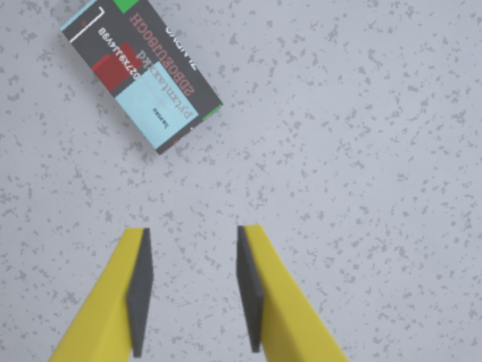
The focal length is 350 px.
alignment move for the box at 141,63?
4.1 cm left and 6.0 cm up
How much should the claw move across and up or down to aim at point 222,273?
2.8 cm right and 13.6 cm down
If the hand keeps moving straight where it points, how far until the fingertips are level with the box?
21.0 cm
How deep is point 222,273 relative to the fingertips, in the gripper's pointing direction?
18.3 cm
